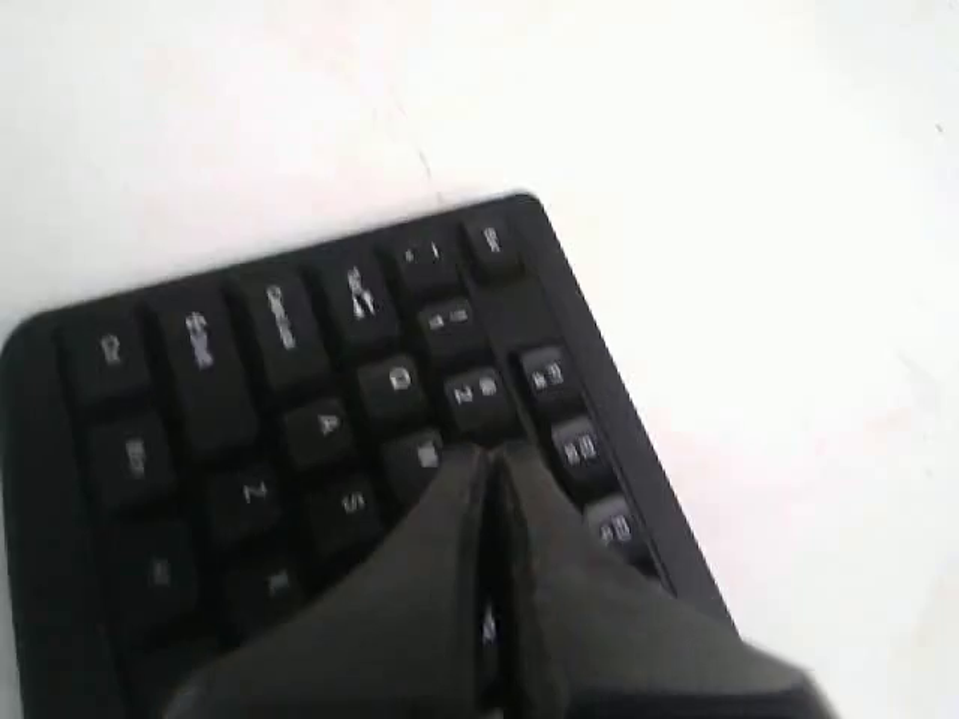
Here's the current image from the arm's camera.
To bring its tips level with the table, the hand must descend 6.8 cm.
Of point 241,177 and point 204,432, point 204,432 is higher.
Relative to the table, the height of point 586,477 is 2.4 cm.
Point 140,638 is 1.7 cm above the table.
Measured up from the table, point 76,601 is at 1.6 cm.
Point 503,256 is 2.4 cm above the table.
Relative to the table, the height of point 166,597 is 2.0 cm.
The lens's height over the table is 18.9 cm.
